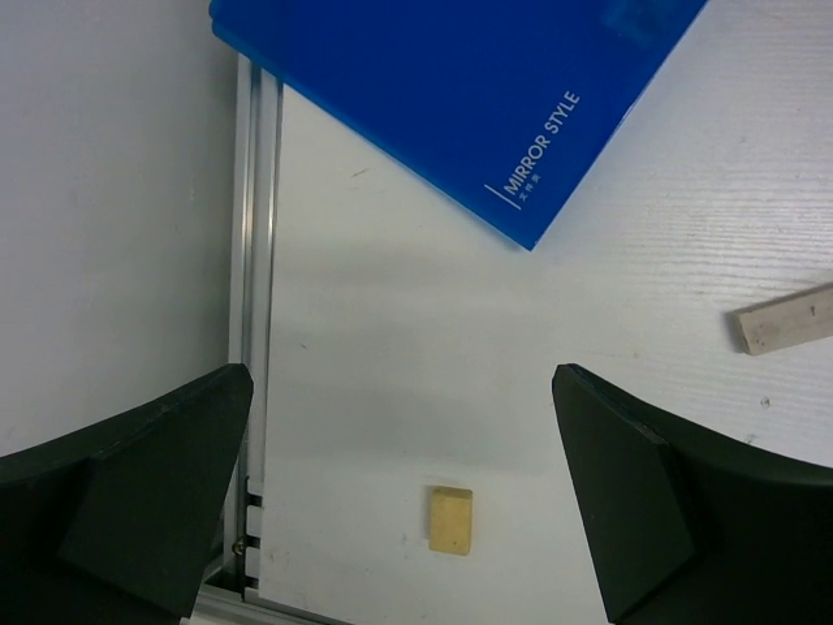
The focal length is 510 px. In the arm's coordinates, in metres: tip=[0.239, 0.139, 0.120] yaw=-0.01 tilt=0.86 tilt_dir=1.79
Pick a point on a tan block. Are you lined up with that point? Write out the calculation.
Tan block: at (452, 520)
Going straight down, the gripper lands at: (471, 337)
Gap right in the image: about -0.009 m
Gap up in the image: about -0.097 m
Image right, in the arm's axes = (cos(yaw), sin(yaw)) = (cos(-0.01), sin(-0.01)) = (1.000, -0.010)
Image up, in the arm's axes = (-sin(yaw), cos(yaw)) = (0.010, 1.000)
Move = gap right * image right + gap up * image up = -0.009 * (1.000, -0.010) + (-0.097) * (0.010, 1.000) = (-0.010, -0.097) m
Goal = tip + move = (0.239, 0.139) + (-0.010, -0.097) = (0.229, 0.042) m
Distance to move = sqrt((-0.010)^2 + (-0.097)^2) = 0.098 m
Lined up (within 0.02 m)? 0.098 >= 0.02, so no
